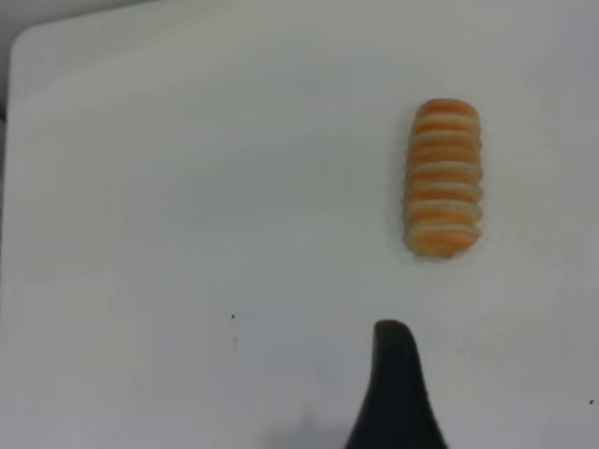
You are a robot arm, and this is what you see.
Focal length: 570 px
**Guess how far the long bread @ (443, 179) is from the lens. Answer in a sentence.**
From where the picture was taken, the long bread @ (443, 179) is about 486 mm away.

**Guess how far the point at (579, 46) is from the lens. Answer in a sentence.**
From where the picture was taken, the point at (579, 46) is about 561 mm away.

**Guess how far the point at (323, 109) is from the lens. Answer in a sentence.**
From where the picture was taken, the point at (323, 109) is about 568 mm away.

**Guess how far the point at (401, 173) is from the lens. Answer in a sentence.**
From where the picture was taken, the point at (401, 173) is about 535 mm away.

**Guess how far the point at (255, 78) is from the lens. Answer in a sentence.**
From where the picture was taken, the point at (255, 78) is about 589 mm away.

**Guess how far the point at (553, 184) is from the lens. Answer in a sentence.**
From where the picture was taken, the point at (553, 184) is about 514 mm away.

